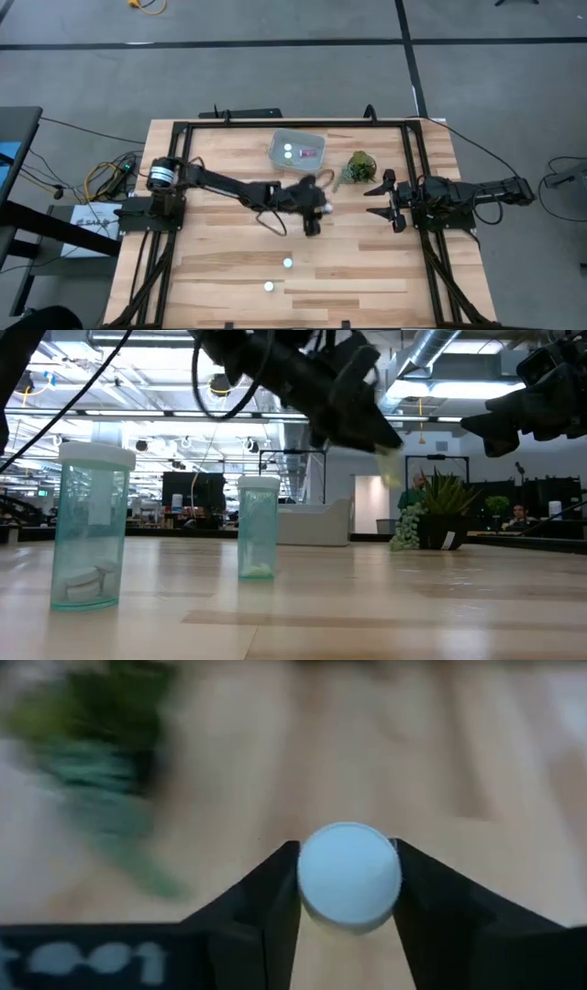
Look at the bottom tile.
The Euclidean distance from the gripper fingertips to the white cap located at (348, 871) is 0.8 inches.
